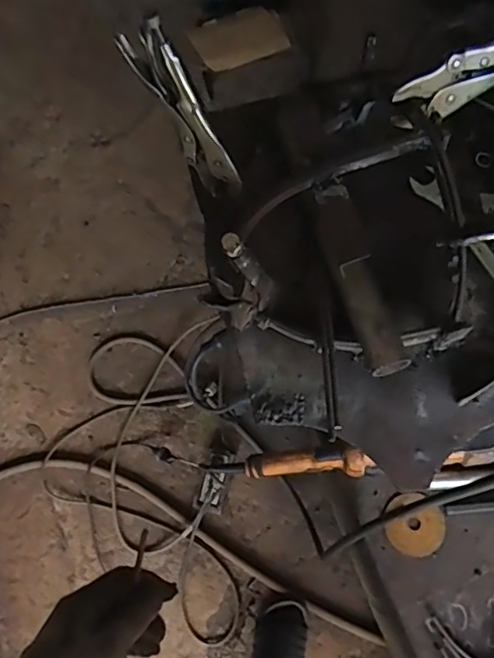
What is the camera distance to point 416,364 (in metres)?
0.493

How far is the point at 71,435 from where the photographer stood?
54.24 inches

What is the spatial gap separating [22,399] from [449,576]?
109.6cm

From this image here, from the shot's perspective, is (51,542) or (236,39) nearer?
(51,542)

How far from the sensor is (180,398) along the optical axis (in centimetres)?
137.6

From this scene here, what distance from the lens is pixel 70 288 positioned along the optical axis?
4.986 feet

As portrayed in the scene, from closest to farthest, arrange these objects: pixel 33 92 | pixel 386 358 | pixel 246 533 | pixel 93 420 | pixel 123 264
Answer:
pixel 386 358 < pixel 246 533 < pixel 93 420 < pixel 123 264 < pixel 33 92

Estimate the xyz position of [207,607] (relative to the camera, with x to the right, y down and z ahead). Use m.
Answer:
(-0.083, 0.590, 1.207)

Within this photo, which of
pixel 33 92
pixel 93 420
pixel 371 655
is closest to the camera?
pixel 371 655

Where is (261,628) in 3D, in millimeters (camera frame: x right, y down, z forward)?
(30, 618, 1176)

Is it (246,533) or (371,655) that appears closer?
(371,655)

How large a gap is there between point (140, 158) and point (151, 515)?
3.341ft

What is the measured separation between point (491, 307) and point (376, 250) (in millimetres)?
187

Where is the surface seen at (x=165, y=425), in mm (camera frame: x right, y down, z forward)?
(-193, 230, 1353)

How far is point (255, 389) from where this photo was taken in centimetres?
48.9

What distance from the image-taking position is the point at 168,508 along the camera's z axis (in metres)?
1.285

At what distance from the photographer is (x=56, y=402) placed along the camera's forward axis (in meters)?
1.419

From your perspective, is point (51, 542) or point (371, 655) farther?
point (51, 542)

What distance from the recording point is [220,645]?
1.178m

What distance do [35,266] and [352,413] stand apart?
1.304m

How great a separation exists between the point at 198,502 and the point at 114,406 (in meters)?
0.323

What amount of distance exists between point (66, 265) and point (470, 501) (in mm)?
1212

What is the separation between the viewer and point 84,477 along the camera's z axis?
133.1cm
